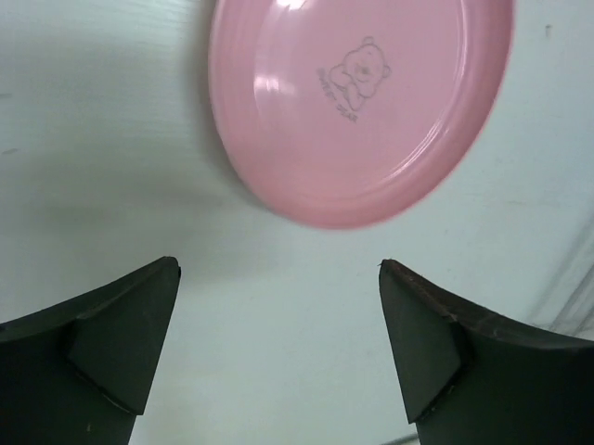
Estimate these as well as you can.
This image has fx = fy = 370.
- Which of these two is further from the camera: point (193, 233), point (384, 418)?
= point (384, 418)
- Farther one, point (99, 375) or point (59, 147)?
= point (59, 147)
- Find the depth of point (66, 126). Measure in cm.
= 18.3
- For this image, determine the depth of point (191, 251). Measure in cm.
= 24.7
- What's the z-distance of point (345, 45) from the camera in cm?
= 21.9
